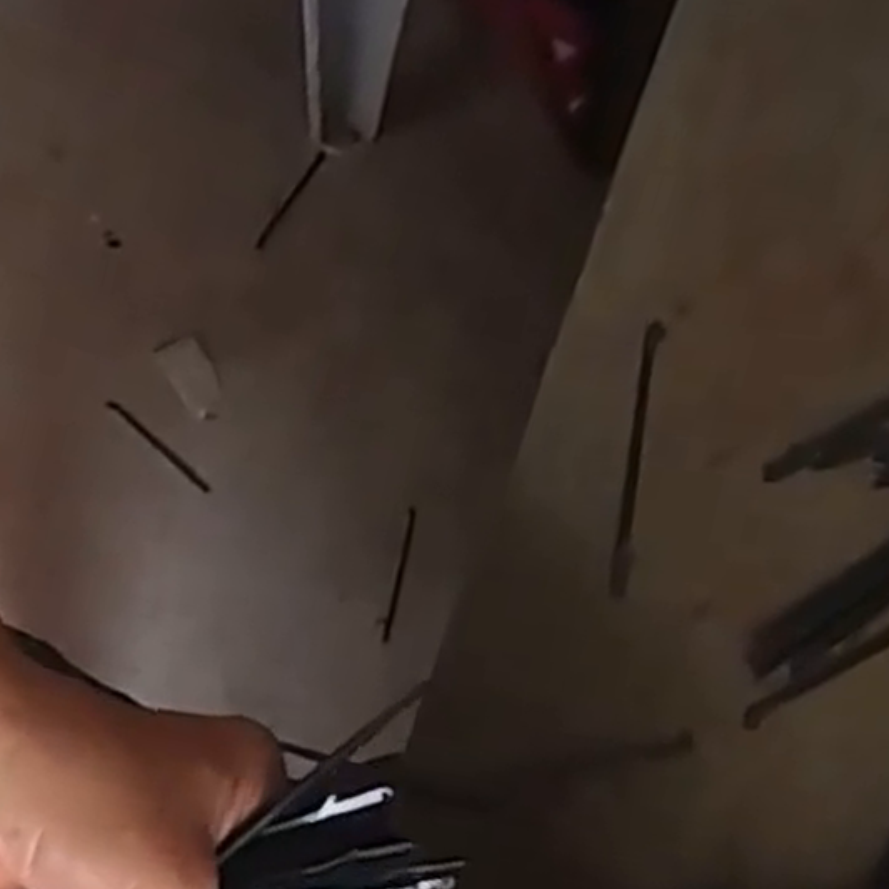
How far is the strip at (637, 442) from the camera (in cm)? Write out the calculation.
Edge pixels: (657, 319), (615, 597)
True size ~ 11.3 cm
Size in the image = sqrt((657 - 615)**2 + (597 - 319)**2) = 281 px
Focal length ~ 1300 px
Depth = focal length * true size / size in the image = 1300 * 11.3 / 281 = 52.3 cm
